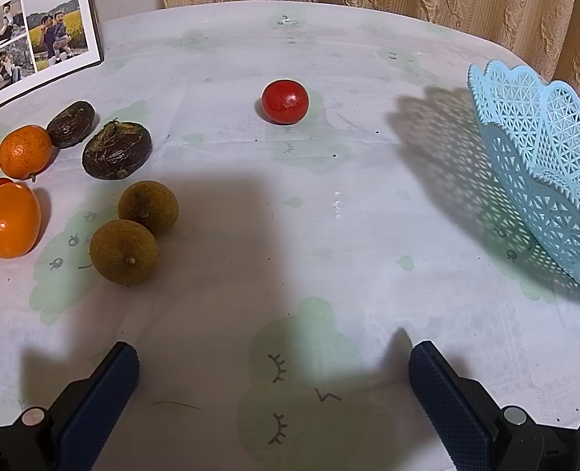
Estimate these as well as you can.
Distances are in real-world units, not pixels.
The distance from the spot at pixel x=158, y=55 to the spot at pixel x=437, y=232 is 31.1 cm.
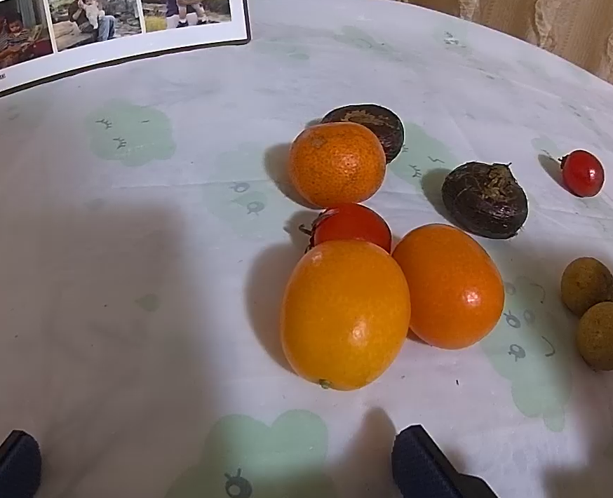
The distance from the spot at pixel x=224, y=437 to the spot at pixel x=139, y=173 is 12.5 cm.
